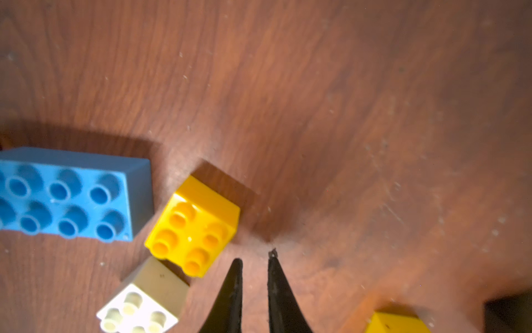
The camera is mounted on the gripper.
object width the yellow brick:
3.0 cm
depth to the yellow brick:
7.9 cm
